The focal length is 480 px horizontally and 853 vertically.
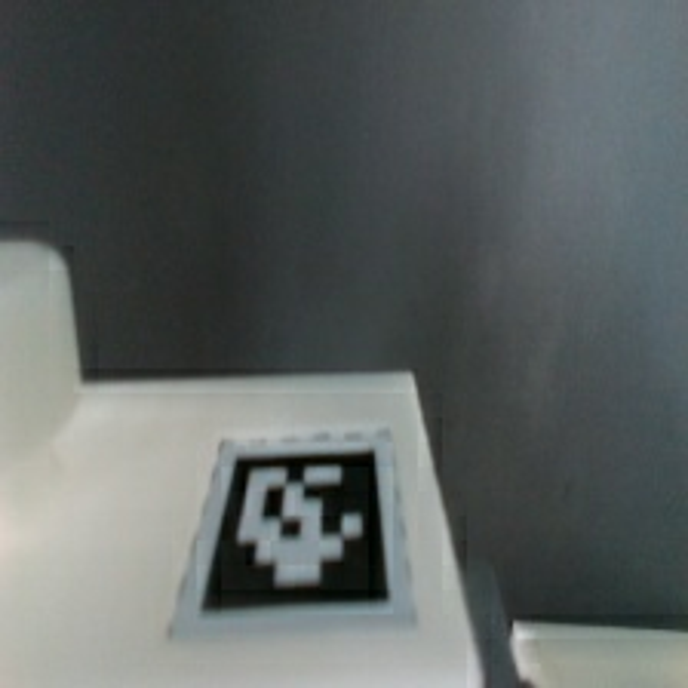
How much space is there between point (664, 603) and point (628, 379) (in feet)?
0.192

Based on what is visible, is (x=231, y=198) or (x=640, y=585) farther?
(x=640, y=585)

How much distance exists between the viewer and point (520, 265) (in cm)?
15.1

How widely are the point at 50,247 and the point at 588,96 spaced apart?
0.154m

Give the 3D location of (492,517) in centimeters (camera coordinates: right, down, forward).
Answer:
(5.0, 3.5, 16.8)

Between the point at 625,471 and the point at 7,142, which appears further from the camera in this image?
the point at 625,471

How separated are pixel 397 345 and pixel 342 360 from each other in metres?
0.017

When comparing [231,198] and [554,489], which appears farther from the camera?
[554,489]

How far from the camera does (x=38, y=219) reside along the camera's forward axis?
13.0 cm

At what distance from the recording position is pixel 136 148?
130 mm

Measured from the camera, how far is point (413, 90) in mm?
137

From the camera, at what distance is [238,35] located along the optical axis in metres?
0.128

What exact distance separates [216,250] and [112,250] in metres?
0.028

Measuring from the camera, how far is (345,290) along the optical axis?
5.72 inches

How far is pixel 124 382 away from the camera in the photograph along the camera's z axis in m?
0.141

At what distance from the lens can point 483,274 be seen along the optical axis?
0.150 metres

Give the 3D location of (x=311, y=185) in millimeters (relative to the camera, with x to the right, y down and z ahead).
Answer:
(-11, -25, 138)

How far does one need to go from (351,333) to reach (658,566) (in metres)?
0.127

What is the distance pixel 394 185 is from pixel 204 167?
0.054 metres

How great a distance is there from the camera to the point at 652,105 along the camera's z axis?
0.479 feet

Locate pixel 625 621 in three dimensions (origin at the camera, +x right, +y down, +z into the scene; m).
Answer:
(0.104, 0.060, 0.183)
